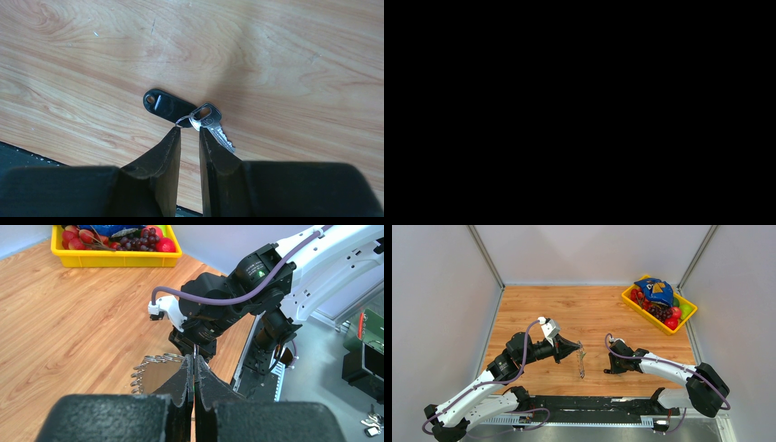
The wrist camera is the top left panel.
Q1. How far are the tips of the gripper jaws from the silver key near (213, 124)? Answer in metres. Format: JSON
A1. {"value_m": 0.027}

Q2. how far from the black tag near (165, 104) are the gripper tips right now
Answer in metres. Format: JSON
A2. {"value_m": 0.026}

